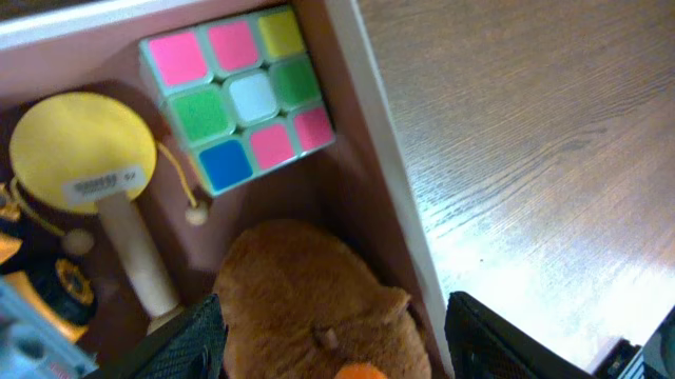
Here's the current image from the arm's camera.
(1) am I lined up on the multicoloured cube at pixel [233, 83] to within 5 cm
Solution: no
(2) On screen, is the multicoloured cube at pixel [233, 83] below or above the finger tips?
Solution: above
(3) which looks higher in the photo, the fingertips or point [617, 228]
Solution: point [617, 228]
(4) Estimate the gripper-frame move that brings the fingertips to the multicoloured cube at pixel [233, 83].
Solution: 3.7 cm to the left / 5.3 cm up / 5.6 cm forward
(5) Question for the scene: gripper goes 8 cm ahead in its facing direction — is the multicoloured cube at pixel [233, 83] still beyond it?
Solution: no
